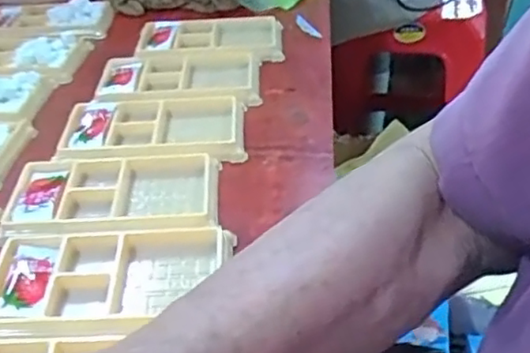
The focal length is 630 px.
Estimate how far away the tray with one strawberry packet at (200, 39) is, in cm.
58.6
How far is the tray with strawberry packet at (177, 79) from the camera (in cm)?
53.2
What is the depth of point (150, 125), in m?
0.46
